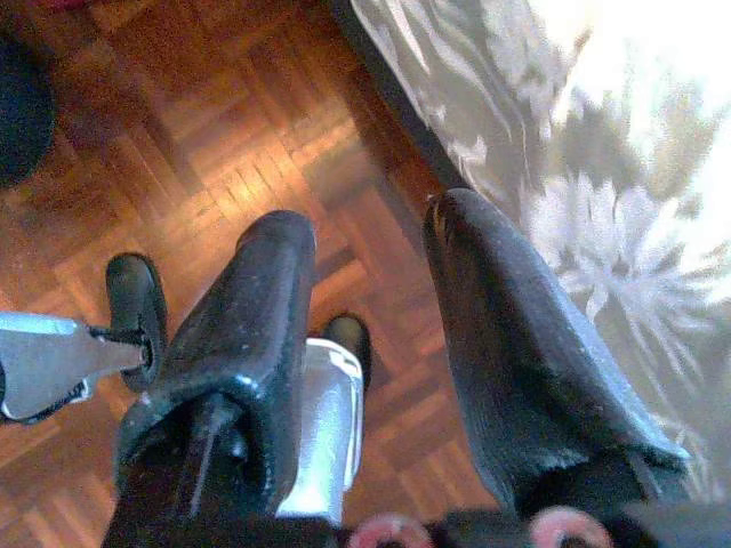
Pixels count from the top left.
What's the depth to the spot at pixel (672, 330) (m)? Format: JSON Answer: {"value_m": 0.342}
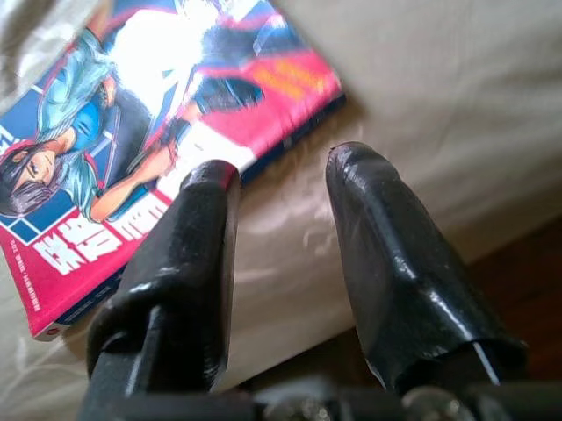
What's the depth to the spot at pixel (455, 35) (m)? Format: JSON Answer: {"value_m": 0.151}
